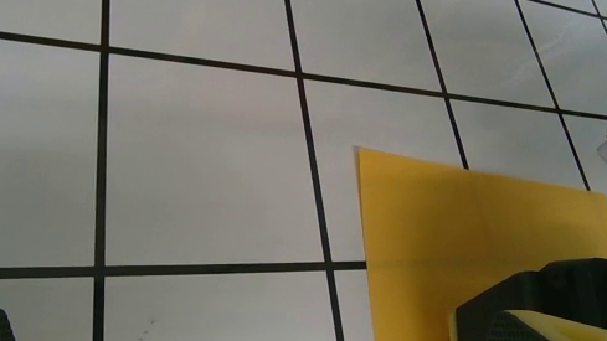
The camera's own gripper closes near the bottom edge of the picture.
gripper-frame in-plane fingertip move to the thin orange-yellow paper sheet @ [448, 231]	right: 10.4 cm and down: 7.6 cm
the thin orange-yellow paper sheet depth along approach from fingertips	14.1 cm
